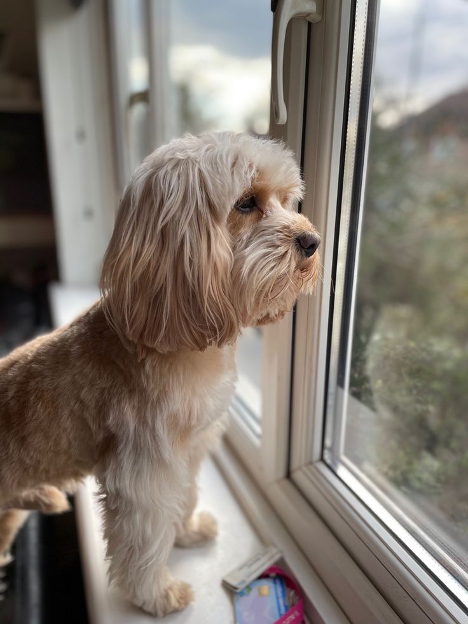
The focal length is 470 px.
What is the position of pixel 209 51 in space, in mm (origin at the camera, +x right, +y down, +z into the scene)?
(-65, -693, 1260)

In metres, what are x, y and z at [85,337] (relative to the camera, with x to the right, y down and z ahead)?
(-0.19, 0.03, 0.62)

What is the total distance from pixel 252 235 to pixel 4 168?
1.57 metres

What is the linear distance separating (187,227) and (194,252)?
0.10 ft

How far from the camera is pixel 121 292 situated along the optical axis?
516 millimetres

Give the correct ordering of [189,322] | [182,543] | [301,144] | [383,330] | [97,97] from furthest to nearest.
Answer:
[97,97]
[383,330]
[182,543]
[301,144]
[189,322]

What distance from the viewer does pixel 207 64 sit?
4.25 feet

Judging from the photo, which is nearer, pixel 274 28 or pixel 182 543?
pixel 274 28

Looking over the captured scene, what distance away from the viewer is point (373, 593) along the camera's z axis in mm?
613

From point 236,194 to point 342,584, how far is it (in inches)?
21.4

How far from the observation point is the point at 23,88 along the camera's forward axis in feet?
5.62

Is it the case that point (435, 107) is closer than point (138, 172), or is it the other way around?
point (138, 172)

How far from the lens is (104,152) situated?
1.67 meters

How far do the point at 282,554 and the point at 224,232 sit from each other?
1.74 ft

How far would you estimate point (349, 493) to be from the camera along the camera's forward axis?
28.7 inches

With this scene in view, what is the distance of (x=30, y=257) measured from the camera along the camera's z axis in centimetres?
208

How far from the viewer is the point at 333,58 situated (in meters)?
0.57

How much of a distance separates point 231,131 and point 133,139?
39.3 inches

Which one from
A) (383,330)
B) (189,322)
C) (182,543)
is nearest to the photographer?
(189,322)

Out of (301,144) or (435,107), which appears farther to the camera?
(435,107)

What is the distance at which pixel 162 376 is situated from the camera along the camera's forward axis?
583mm

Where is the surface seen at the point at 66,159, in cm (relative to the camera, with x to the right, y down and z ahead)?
(-58, -52, 163)

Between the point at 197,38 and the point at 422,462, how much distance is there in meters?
1.21
